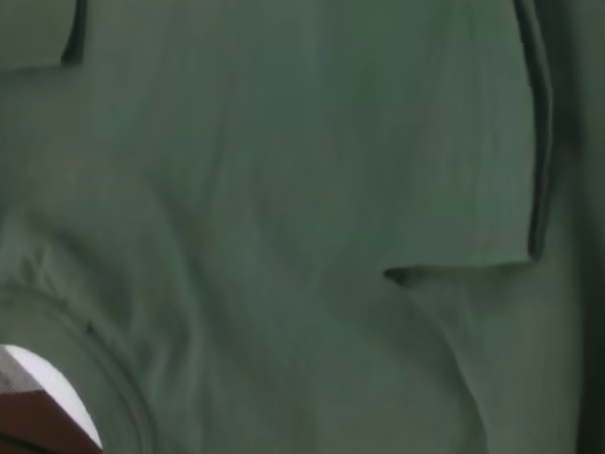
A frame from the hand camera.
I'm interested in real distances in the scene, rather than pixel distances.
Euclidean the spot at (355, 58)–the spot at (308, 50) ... 2 cm
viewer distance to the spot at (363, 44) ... 28 cm
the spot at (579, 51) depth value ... 23 cm
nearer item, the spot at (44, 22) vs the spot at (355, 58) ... the spot at (355, 58)
